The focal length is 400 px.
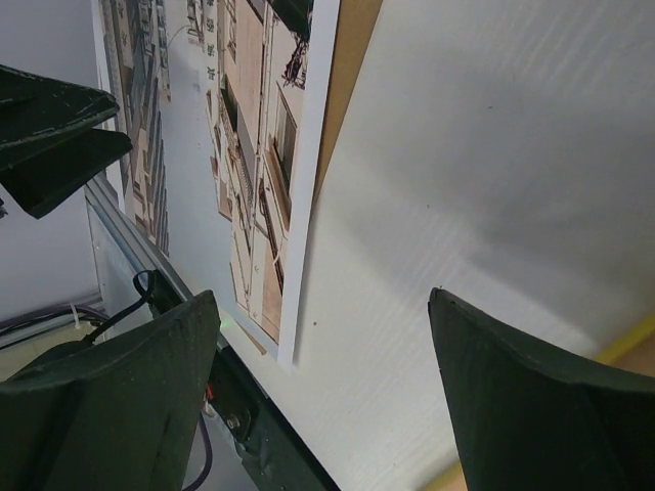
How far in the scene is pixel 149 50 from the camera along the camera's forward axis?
29.7cm

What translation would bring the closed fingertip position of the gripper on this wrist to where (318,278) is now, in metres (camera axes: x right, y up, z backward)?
(-0.004, 0.001, -0.087)

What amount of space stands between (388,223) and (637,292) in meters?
0.096

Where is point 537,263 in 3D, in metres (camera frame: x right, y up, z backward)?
(0.075, -0.004, -0.143)

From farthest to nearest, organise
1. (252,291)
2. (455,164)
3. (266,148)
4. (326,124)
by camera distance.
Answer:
(252,291) > (266,148) > (326,124) > (455,164)

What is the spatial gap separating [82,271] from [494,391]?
71.8cm

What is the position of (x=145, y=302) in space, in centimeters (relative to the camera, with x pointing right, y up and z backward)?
(-21.3, -6.0, -46.2)

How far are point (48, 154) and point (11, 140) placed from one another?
0.222ft

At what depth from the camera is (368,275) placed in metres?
0.206

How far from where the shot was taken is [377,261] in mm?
198

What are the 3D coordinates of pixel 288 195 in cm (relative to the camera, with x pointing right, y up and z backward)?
(-2.3, 3.1, -22.8)

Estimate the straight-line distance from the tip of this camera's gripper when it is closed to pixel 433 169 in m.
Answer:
0.068

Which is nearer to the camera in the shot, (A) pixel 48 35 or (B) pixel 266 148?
(B) pixel 266 148

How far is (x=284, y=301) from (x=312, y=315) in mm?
24

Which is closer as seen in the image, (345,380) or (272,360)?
(345,380)

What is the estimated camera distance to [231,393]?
1.209 ft

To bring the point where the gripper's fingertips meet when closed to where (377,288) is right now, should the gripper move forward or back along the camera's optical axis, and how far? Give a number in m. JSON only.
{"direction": "forward", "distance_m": 0.055}

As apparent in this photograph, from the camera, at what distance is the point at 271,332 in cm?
29.0

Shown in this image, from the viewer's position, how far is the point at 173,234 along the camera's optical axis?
0.371m

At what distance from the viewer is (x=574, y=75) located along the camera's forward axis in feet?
0.385

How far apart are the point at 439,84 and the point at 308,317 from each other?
160mm

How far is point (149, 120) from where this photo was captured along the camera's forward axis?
0.334m

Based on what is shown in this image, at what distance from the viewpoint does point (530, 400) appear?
7.6 centimetres

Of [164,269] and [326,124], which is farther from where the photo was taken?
[164,269]

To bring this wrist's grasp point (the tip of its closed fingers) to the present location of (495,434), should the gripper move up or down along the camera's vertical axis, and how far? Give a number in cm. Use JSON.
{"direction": "down", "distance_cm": 2.5}

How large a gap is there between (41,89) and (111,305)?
1.761 feet

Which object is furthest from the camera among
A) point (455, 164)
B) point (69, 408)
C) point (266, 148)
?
point (266, 148)
